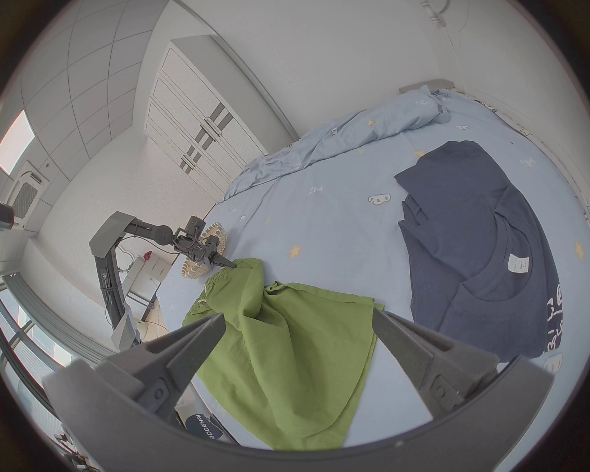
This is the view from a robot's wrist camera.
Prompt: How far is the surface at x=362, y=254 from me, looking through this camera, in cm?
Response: It's 27.8cm away.

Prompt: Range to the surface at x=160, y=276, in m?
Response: About 2.444m from the camera.

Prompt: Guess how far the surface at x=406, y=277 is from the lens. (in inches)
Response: It's 8.1in away.

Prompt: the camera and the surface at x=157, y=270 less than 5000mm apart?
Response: Yes.

